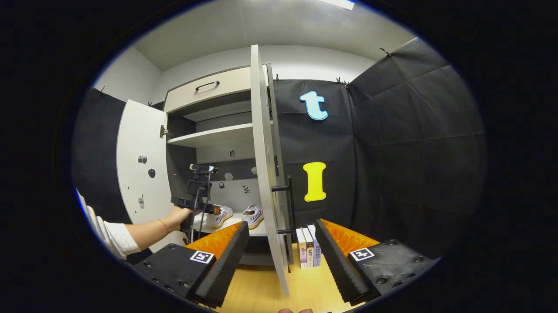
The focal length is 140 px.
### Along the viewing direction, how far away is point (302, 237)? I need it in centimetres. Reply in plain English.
The depth of point (302, 237) is 58 cm.

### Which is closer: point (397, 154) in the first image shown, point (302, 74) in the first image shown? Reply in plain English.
Depth-wise, of point (397, 154) in the first image shown and point (302, 74) in the first image shown, the nearer is point (397, 154) in the first image shown.

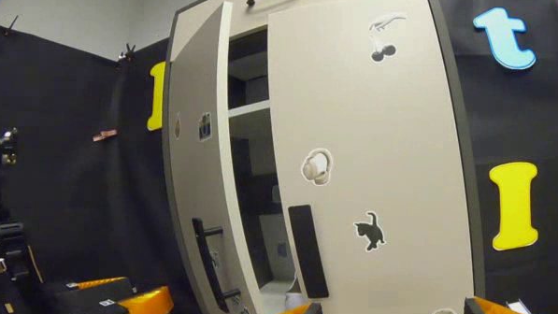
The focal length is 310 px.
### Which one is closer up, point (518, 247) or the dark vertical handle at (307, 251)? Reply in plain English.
Between the dark vertical handle at (307, 251) and point (518, 247), the nearer to the camera turns out to be the dark vertical handle at (307, 251).

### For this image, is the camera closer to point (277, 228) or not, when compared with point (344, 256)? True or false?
false

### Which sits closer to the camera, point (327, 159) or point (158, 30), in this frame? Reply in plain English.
Comparing point (327, 159) with point (158, 30), the nearer to the camera is point (327, 159).

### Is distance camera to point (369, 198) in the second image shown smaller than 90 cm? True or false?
true

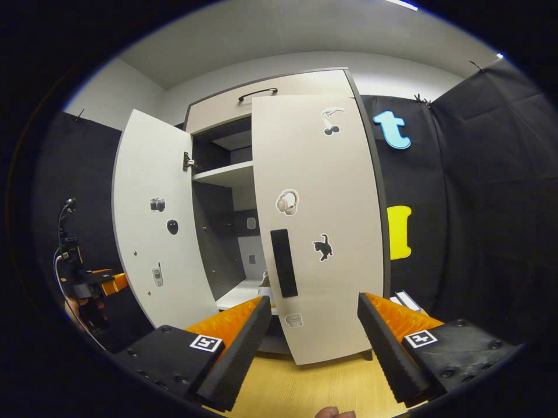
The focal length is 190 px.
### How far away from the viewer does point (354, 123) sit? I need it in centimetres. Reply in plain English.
The photo places point (354, 123) at a depth of 38 cm.

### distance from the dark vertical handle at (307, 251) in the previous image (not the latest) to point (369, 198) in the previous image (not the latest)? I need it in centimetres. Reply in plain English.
The actual distance between the dark vertical handle at (307, 251) in the previous image (not the latest) and point (369, 198) in the previous image (not the latest) is close to 12 cm.

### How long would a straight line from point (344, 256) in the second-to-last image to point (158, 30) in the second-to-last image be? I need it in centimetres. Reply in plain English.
As the crow flies, point (344, 256) in the second-to-last image to point (158, 30) in the second-to-last image is 150 cm.

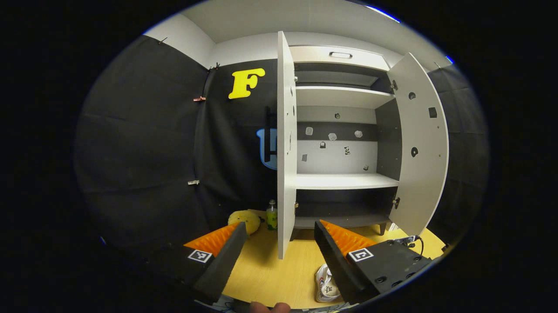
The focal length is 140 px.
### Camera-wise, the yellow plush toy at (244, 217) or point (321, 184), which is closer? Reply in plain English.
Of the yellow plush toy at (244, 217) and point (321, 184), the one in front from the camera's view is point (321, 184).

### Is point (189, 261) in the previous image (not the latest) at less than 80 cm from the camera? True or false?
true

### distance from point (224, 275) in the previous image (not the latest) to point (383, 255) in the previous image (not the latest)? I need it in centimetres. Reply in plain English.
A straight line from point (224, 275) in the previous image (not the latest) to point (383, 255) in the previous image (not the latest) would be 52 cm long.

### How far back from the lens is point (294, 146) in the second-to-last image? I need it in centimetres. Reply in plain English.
The camera sees point (294, 146) in the second-to-last image at a depth of 37 cm.

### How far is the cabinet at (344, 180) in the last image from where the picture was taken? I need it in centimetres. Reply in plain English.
The distance between the camera and the cabinet at (344, 180) in the last image comes out to 56 cm.

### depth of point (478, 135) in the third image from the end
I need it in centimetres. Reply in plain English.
The depth of point (478, 135) in the third image from the end is 78 cm.

